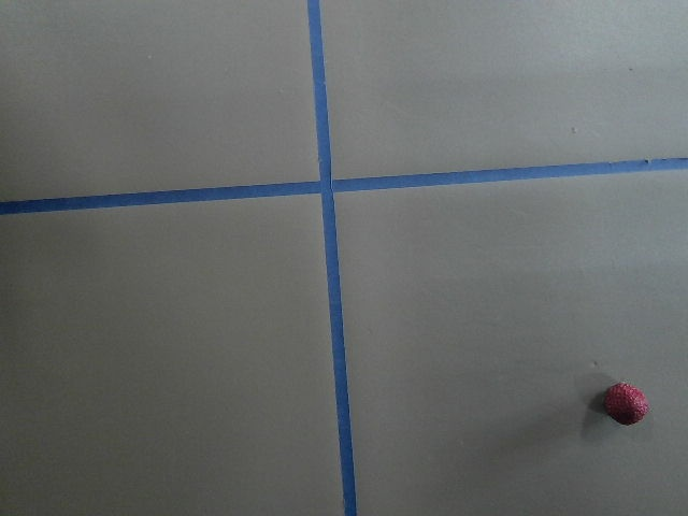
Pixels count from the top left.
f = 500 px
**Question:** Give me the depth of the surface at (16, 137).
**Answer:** 39.2cm

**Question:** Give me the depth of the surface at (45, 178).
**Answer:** 39.2cm

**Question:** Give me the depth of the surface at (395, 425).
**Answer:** 39.7cm

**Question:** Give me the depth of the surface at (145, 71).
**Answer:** 39.7cm

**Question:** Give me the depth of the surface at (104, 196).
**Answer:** 39.3cm

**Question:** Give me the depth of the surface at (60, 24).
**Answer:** 39.5cm

